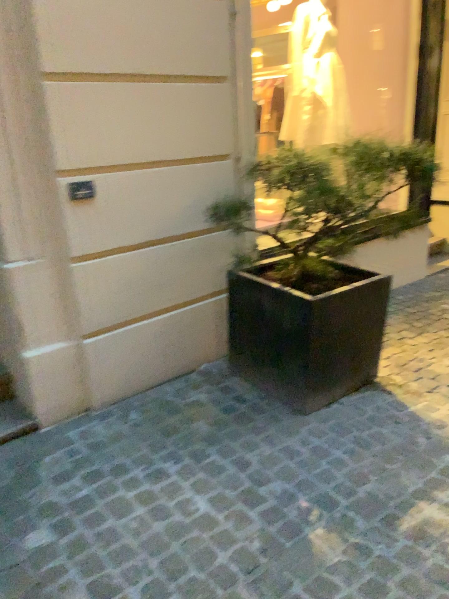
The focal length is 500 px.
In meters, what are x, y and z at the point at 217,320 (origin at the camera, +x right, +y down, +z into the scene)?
(-0.03, 0.16, 2.86)

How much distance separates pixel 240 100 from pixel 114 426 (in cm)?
180

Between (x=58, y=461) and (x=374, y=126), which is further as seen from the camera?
(x=374, y=126)

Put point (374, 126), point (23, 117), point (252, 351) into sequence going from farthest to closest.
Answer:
point (374, 126)
point (252, 351)
point (23, 117)

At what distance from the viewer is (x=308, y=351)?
2305mm

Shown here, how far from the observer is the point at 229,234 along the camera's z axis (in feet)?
9.23

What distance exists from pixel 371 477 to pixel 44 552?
123cm

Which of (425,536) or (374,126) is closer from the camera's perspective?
(425,536)

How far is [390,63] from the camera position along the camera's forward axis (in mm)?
4113

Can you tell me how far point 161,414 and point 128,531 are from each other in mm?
745

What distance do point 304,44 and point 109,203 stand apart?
7.45ft

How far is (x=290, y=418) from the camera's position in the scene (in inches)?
93.5

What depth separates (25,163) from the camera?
2062 mm

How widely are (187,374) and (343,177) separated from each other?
133cm

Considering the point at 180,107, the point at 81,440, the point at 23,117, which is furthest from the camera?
the point at 180,107

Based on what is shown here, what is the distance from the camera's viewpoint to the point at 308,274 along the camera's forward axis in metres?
2.42

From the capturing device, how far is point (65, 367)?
7.70 ft

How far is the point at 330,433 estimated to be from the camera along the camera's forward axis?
2.27m

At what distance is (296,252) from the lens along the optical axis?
95.0 inches

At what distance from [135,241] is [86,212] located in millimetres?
294

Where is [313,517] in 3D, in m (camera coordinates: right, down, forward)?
(0.32, 0.80, 1.78)

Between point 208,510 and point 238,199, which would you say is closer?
point 208,510

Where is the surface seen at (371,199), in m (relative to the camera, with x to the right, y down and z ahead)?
(0.66, -0.42, 2.21)
